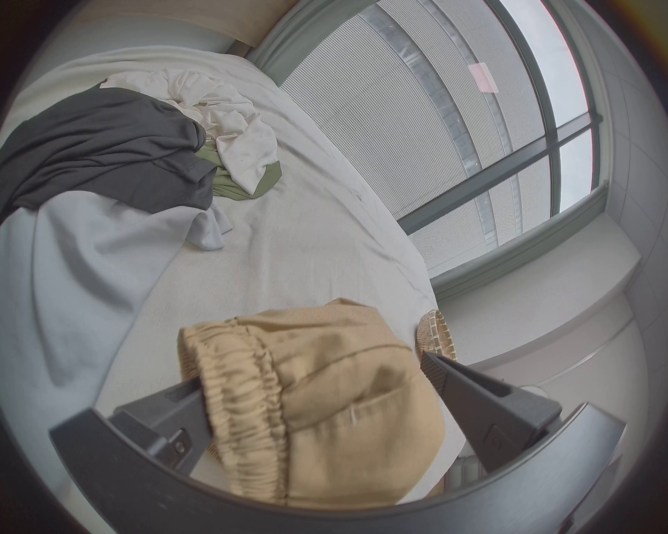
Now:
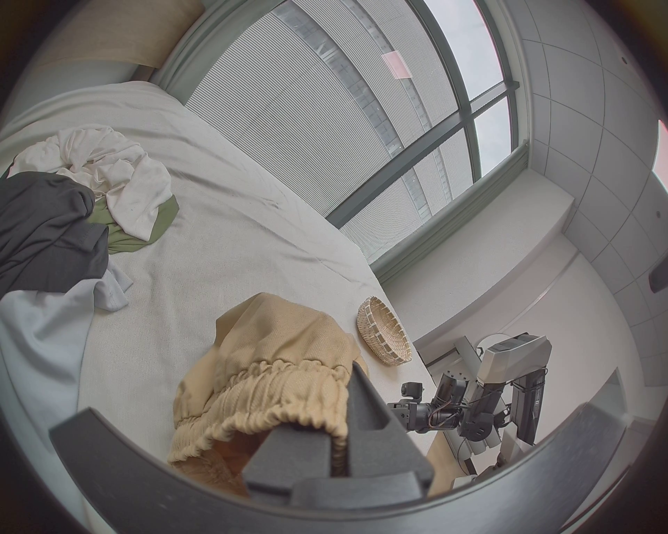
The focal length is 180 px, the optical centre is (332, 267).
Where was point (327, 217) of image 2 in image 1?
[398, 221]
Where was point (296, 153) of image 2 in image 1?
[379, 152]
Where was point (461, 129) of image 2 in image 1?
[546, 157]
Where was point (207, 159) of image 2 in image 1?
[303, 138]
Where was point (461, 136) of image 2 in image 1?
[545, 164]
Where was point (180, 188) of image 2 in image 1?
[283, 157]
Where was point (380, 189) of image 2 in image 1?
[456, 204]
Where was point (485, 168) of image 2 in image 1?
[563, 203]
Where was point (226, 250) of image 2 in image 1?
[319, 226]
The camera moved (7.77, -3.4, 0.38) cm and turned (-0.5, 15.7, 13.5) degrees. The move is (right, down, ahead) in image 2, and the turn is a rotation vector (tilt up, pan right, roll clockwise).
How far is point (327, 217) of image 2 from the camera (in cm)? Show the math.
Same point in image 1: (398, 221)
Lens distortion: small
Corrected for the turn = (398, 221) rotated by (0.5, -15.7, -13.5) degrees = (335, 214)
Shift in x = 335 - 327 = 8 px, too small to triangulate
Estimated depth ≈ 152.8 cm
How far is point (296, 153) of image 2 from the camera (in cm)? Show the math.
Same point in image 1: (379, 152)
Lens distortion: too large to triangulate
Estimated depth ≈ 107.2 cm
